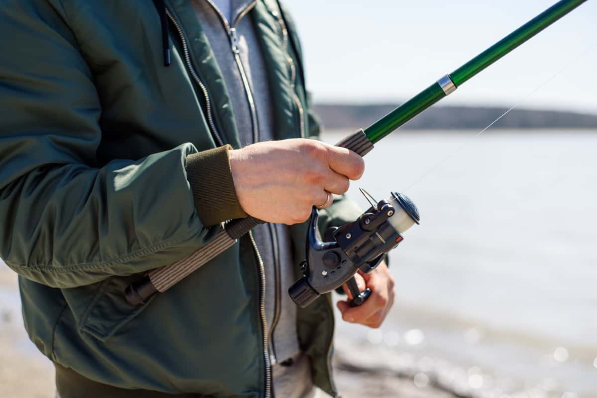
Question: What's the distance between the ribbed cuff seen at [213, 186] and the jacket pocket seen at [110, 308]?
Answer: 157 mm

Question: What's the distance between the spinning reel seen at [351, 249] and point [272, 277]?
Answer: 131 mm

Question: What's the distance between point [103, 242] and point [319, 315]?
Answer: 294 mm

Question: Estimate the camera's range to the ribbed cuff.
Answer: 770 mm

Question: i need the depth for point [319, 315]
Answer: 976 mm

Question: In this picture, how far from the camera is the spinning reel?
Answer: 826 mm

